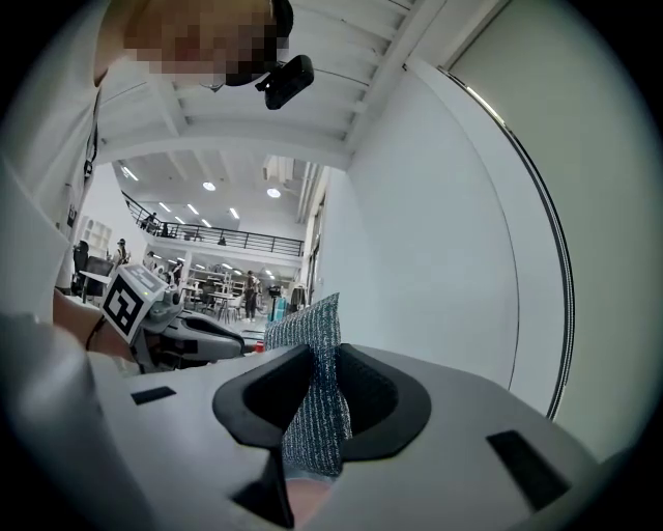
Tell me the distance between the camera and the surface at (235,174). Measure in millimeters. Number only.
4298
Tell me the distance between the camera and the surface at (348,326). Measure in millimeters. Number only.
1007
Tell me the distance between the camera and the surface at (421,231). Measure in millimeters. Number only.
518
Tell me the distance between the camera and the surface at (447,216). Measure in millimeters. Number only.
409
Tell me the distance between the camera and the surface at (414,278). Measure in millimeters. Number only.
521
